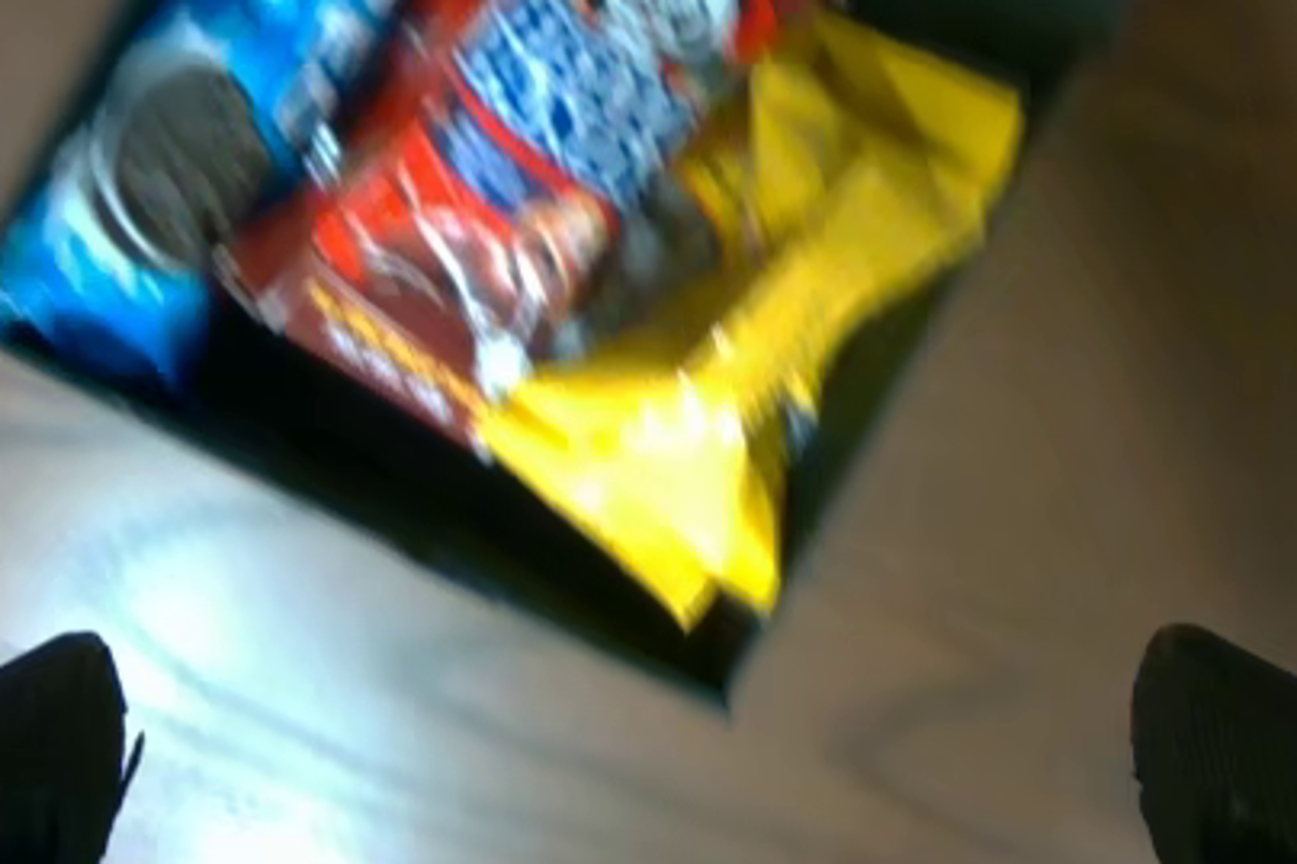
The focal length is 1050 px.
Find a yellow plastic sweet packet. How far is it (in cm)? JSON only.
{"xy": [637, 432], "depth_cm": 21.3}
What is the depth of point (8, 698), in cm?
8.2
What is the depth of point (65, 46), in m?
0.292
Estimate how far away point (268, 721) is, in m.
0.309
